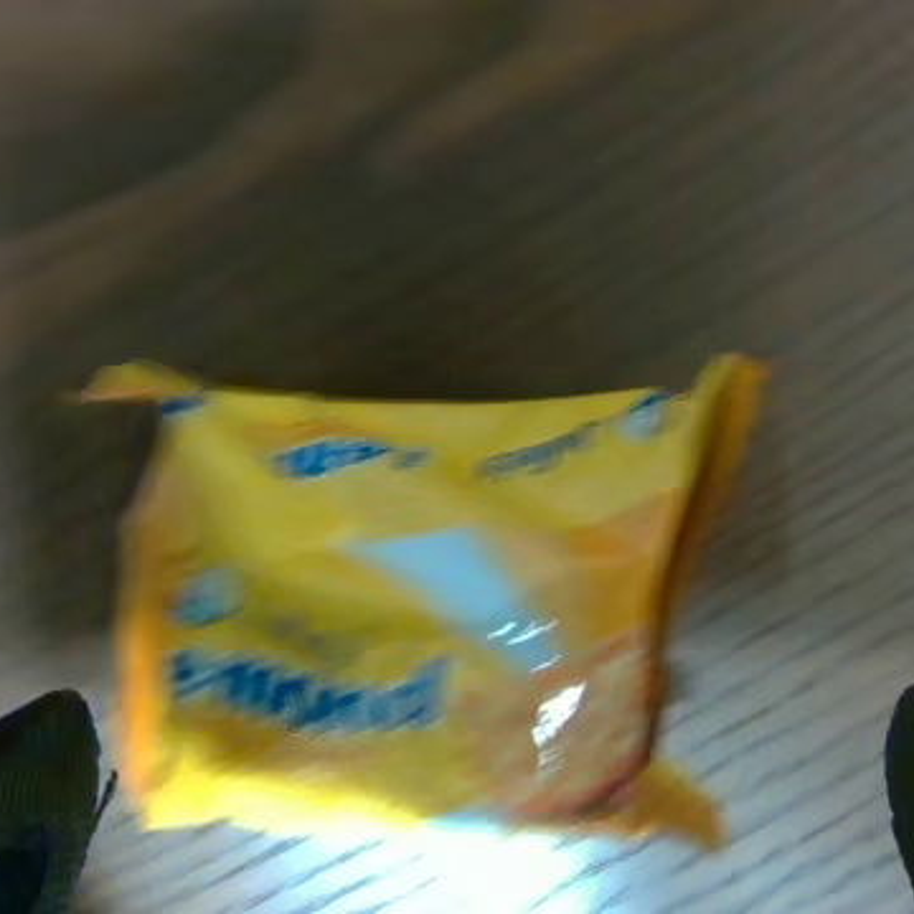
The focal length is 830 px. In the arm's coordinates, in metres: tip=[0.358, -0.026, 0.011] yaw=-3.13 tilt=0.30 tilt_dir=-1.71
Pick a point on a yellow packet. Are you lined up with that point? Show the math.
Yellow packet: pixel (404, 559)
Spot straight below the gripper: (478, 755)
Offset right in the image ≈ -0.009 m
Offset up in the image ≈ 0.025 m
Image right, in the arm's axes = (cos(yaw), sin(yaw)) = (cos(-3.13), sin(-3.13)) = (-1.000, -0.012)
Image up, in the arm's axes = (-sin(yaw), cos(yaw)) = (0.012, -1.000)
Move = offset right × image right + offset up × image up = -0.009 × (-1.000, -0.012) + 0.025 × (0.012, -1.000) = (0.009, -0.025) m
Goal = tip + move = (0.358, -0.026) + (0.009, -0.025) = (0.367, -0.051) m
Length of the move = √(0.009² + (-0.025)²) = 0.027 m
Lined up (within 0.02 m)? 0.027 ≥ 0.02, so no
